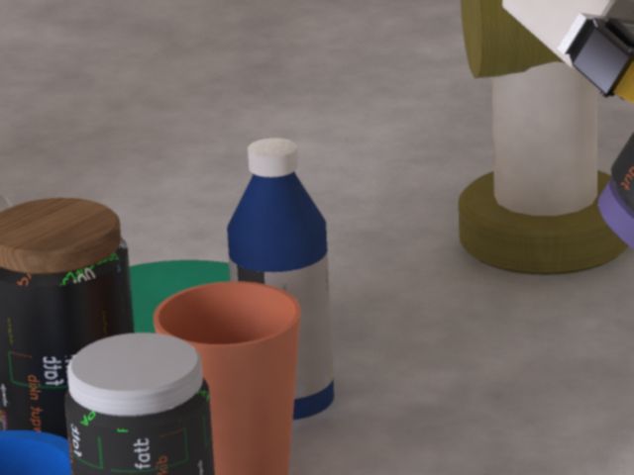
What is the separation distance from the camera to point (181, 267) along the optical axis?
72.48 inches

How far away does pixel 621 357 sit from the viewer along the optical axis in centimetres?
171.9

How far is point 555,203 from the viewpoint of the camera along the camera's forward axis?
1837mm

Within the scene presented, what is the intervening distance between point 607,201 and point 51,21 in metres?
1.098

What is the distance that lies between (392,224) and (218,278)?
0.161 meters

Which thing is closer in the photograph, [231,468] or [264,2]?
[231,468]

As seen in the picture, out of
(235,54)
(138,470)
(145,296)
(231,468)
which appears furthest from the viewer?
(235,54)

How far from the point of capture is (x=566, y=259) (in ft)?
5.997

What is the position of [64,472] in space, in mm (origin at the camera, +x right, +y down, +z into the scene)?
(-146, 137, 1544)

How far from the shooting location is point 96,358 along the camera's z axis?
1429mm

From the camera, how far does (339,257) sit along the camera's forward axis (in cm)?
187.7

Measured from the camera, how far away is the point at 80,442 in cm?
141.6

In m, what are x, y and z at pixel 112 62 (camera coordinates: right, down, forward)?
(-0.173, -0.148, 2.251)

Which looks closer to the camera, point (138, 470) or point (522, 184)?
point (138, 470)

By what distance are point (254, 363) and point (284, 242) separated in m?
0.117

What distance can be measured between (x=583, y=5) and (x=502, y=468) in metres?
0.363

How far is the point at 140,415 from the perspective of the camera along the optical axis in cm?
139.9
